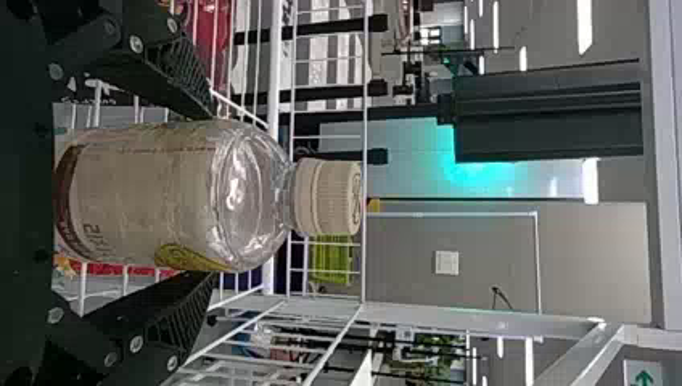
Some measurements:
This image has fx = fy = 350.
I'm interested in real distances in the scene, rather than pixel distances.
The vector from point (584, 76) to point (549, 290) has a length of 1.08 metres.
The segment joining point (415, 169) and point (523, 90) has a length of 0.88 metres.
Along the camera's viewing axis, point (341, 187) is 0.12 metres out.
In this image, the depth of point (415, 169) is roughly 2.00 metres.
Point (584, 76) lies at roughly 1.13 metres from the camera.
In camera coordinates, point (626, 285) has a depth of 1.65 metres.
